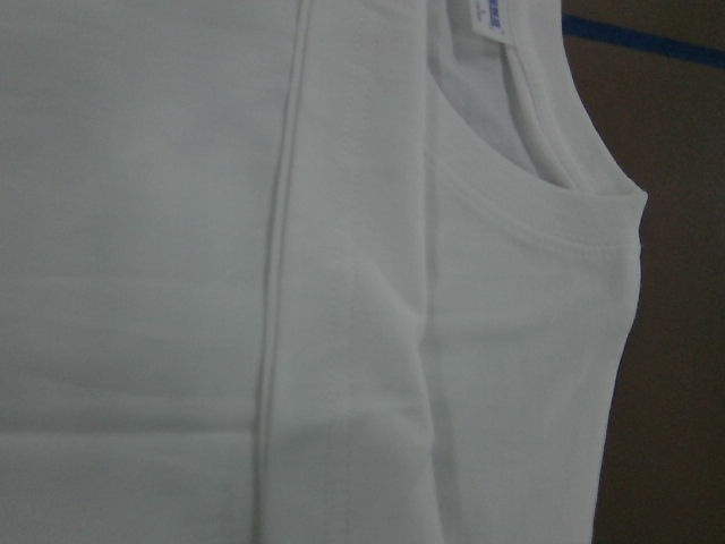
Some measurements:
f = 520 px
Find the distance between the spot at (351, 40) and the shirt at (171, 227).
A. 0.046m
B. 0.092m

B. 0.092m

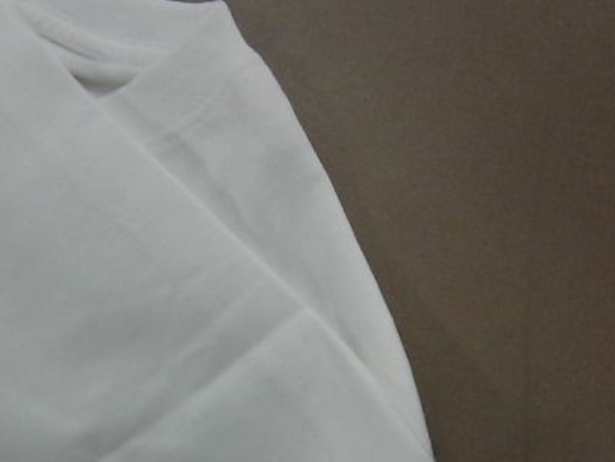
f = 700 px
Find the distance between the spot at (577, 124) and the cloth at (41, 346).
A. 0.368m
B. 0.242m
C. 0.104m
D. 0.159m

D. 0.159m

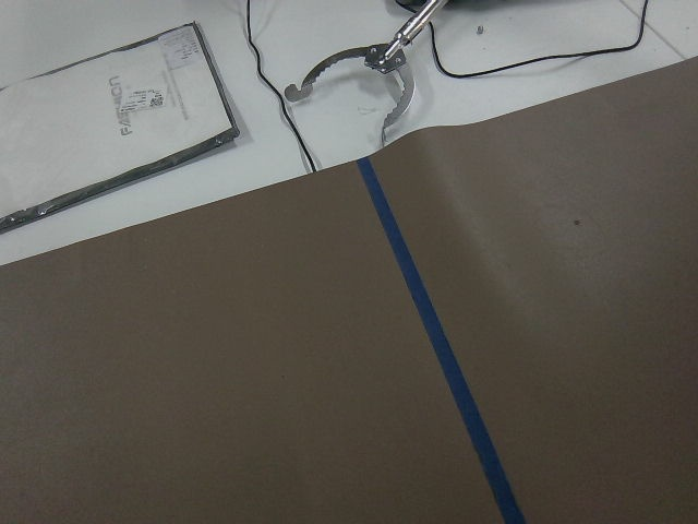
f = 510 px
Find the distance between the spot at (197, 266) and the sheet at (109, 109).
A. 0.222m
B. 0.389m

B. 0.389m

